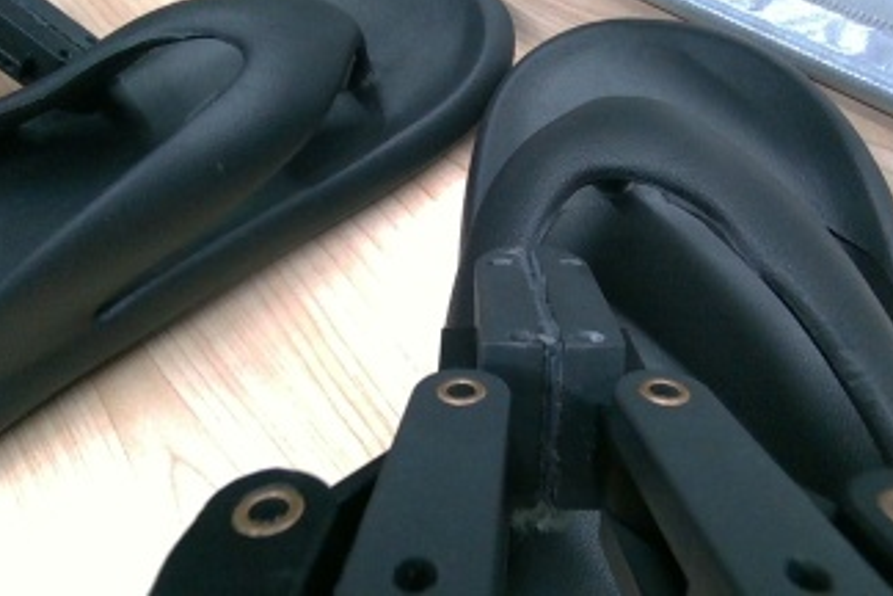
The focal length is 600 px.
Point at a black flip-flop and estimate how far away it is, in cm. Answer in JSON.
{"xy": [111, 191], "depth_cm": 15.7}
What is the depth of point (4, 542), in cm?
17.5
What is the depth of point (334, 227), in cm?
20.3
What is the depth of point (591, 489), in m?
0.08
